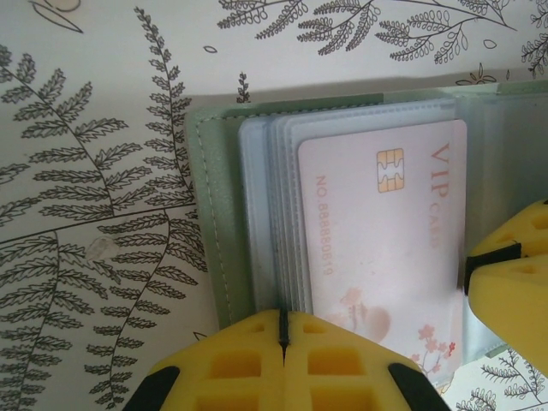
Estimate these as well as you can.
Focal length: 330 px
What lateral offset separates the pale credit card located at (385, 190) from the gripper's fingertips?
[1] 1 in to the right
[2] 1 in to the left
[1]
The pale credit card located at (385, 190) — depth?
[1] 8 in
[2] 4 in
[2]
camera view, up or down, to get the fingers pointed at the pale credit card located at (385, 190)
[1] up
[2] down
[1]
